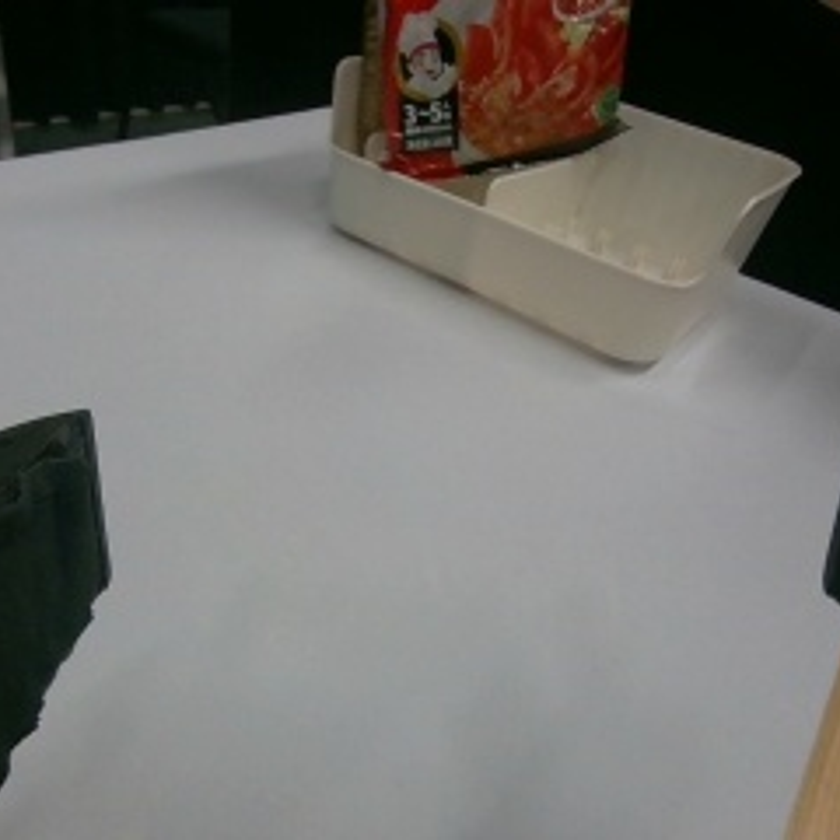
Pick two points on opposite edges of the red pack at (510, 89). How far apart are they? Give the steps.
True size ≈ 13.8 cm
Edges: (376, 89), (617, 89)
Size in the image = 617 - 376 = 241 px
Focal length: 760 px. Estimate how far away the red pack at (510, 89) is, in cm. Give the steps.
Depth = focal length × true size / size in the image = 760 × 13.8 / 241 = 43.5 cm
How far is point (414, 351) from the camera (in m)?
0.363
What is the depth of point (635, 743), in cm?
21.2
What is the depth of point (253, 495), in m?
0.266
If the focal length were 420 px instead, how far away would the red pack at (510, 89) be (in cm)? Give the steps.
Depth = focal length × true size / size in the image = 420 × 13.8 / 241 = 24.0 cm
